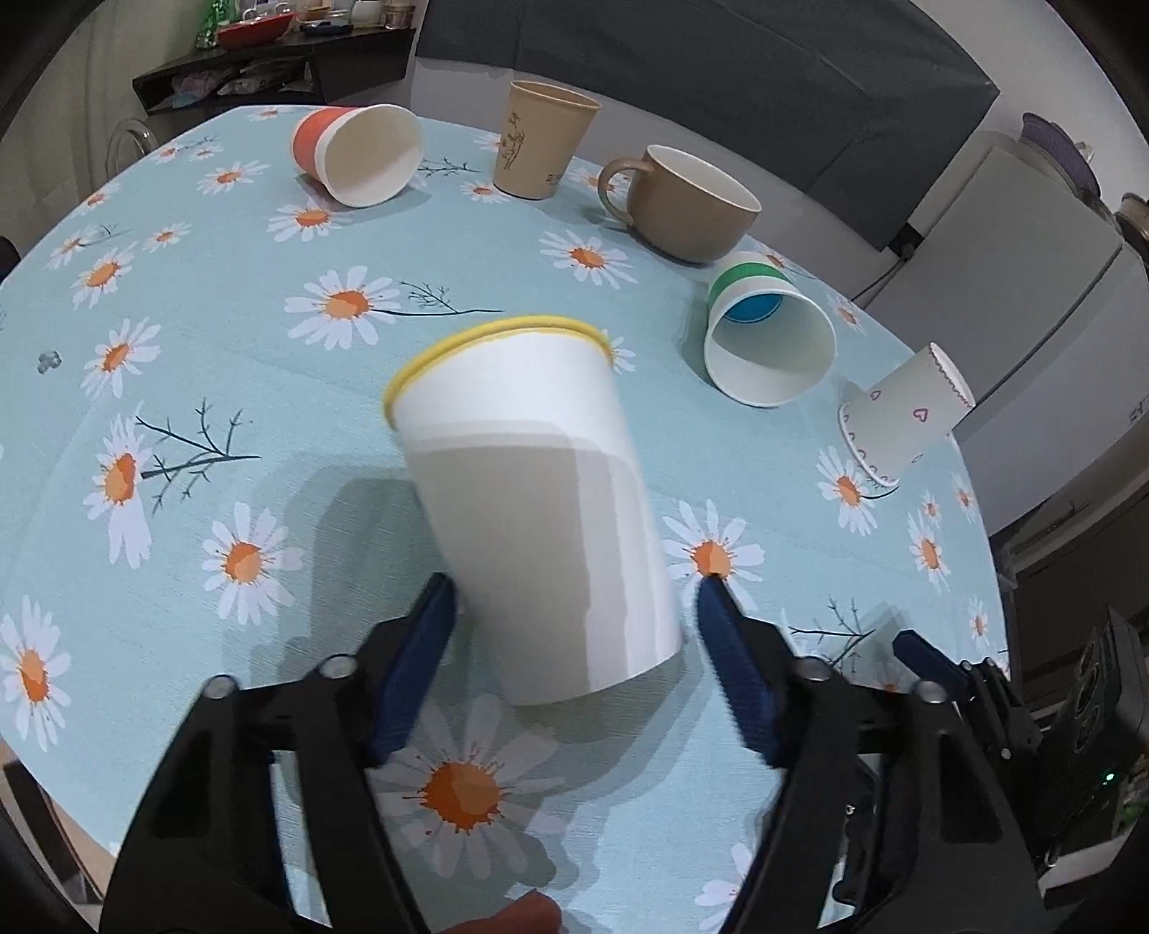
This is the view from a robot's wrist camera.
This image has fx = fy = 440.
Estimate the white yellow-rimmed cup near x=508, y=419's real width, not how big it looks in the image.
roughly 0.05 metres
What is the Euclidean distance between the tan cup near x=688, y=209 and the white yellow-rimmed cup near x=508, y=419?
roughly 0.25 metres
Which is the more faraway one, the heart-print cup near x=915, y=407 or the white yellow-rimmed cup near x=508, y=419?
the heart-print cup
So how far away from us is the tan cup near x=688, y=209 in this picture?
roughly 0.26 metres
